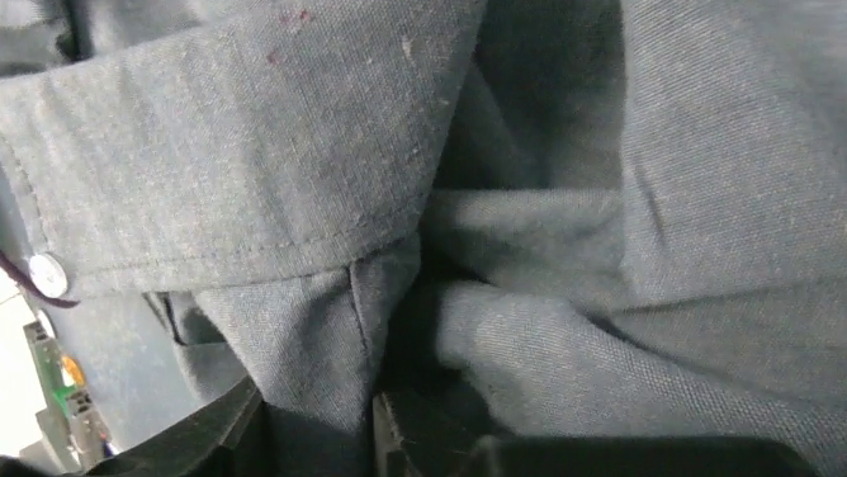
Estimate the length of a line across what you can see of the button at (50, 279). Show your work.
Real size: about 1.2 cm
Endpoints: (34, 255), (62, 296)
Apparent size = sqrt((62 - 34)^2 + (296 - 255)^2) = 50 px
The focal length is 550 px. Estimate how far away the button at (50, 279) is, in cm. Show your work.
Distance from the camera = focal length * real size / apparent size = 550 * 1.2 / 50 = 13.2 cm
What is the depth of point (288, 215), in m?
0.10
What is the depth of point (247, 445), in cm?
9.3
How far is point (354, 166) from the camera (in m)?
0.10
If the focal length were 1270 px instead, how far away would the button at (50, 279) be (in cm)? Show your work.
Distance from the camera = focal length * real size / apparent size = 1270 * 1.2 / 50 = 30.5 cm
